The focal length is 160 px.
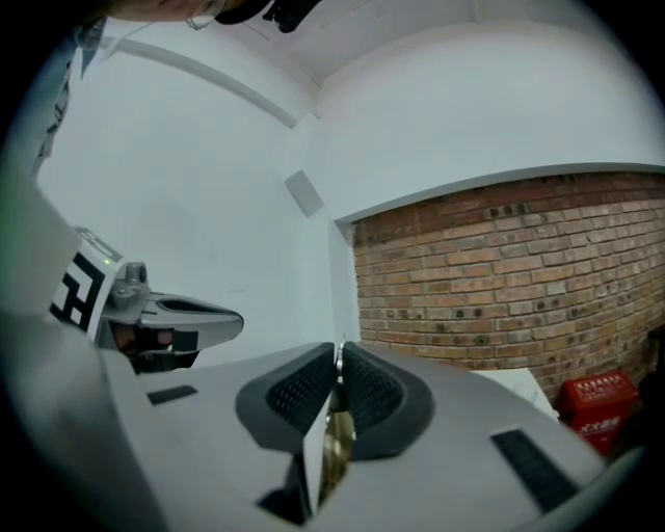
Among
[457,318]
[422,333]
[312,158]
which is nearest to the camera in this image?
[457,318]

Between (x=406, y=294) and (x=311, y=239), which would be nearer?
(x=406, y=294)

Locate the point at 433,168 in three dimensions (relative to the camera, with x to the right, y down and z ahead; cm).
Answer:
(40.6, -40.4, 52.7)

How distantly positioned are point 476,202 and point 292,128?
1.185 meters

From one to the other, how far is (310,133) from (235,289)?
946mm

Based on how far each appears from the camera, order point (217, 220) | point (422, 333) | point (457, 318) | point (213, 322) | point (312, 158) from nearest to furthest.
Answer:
point (213, 322) < point (217, 220) < point (457, 318) < point (422, 333) < point (312, 158)

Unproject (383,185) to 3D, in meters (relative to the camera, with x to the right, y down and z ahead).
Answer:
(0.222, -0.373, 0.660)

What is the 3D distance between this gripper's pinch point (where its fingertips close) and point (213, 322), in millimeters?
106

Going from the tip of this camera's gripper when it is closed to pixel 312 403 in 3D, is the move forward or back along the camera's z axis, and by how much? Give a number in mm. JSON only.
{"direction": "back", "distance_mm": 32}

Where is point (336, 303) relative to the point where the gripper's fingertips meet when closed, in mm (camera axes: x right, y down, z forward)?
(9, 132, 652)

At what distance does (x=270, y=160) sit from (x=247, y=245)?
51.4 cm

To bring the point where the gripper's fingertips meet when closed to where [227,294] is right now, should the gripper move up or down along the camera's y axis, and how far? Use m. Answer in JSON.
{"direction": "down", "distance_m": 0.052}

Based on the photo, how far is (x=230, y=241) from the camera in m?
0.545

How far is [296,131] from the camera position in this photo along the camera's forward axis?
0.823 m

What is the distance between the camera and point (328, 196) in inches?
32.58

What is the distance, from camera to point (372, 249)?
2.775ft

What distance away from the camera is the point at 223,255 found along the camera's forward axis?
20.52 inches

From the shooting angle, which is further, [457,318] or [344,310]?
[344,310]

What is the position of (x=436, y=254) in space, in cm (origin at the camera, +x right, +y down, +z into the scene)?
(46.3, -5.6, 64.6)

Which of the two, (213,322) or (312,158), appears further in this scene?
(312,158)

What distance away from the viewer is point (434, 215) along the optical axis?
0.655m

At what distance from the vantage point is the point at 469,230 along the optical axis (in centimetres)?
55.9

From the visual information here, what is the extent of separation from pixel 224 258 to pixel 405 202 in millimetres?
798

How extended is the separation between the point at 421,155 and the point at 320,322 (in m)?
0.918

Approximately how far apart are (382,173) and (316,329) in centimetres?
84.4

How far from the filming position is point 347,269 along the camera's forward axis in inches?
34.18

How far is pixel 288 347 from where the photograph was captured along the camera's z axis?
2.196ft
